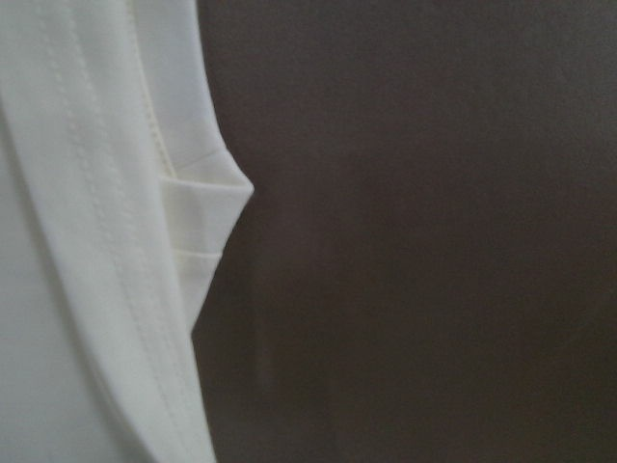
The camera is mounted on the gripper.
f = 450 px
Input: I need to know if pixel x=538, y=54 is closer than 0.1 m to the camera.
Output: no
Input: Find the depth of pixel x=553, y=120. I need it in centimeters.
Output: 17.4 cm
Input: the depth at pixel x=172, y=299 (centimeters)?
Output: 13.4 cm
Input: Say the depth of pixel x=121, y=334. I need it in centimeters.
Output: 13.1 cm
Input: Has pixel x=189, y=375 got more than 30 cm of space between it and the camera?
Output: no
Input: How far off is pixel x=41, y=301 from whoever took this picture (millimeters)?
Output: 128 mm
